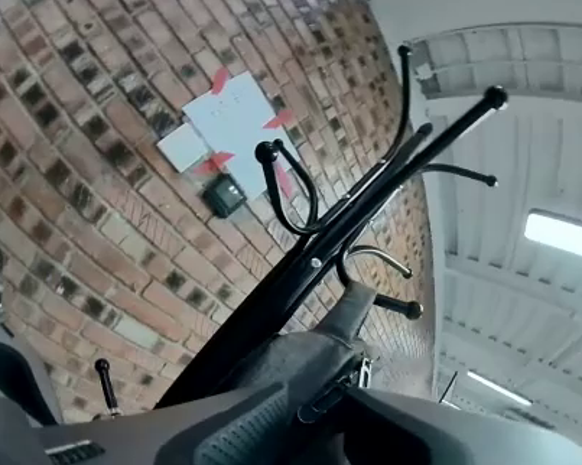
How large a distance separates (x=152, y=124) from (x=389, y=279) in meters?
1.22

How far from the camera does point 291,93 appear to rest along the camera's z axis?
63.3 centimetres

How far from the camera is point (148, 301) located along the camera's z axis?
0.49 metres

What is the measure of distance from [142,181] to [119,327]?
1.173 ft

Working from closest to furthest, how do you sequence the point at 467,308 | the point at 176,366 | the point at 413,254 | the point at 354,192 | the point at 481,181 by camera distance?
1. the point at 354,192
2. the point at 481,181
3. the point at 176,366
4. the point at 413,254
5. the point at 467,308

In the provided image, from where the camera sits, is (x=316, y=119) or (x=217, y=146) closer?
(x=217, y=146)

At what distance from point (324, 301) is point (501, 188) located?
1.50 meters

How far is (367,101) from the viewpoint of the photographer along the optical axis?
32.26 inches

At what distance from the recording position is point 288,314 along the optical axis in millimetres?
224

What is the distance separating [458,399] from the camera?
2296mm

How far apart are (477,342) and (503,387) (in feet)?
3.29

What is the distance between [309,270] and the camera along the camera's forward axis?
23.2cm

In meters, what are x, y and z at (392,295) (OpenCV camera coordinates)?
(0.615, 0.368, 1.192)

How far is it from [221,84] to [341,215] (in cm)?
50.7

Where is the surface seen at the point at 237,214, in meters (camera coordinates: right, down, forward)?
(-0.146, -0.051, 0.603)

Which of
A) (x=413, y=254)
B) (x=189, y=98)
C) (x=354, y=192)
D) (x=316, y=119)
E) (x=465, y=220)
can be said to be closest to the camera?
(x=354, y=192)

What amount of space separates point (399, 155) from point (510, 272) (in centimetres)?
216.6

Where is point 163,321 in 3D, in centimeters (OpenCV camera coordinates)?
(-34.8, 22.2, 51.6)

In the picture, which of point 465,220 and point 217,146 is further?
point 465,220

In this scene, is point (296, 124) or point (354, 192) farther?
point (296, 124)

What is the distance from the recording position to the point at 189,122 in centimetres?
49.6

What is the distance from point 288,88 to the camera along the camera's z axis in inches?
24.61

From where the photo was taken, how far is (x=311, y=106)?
679mm
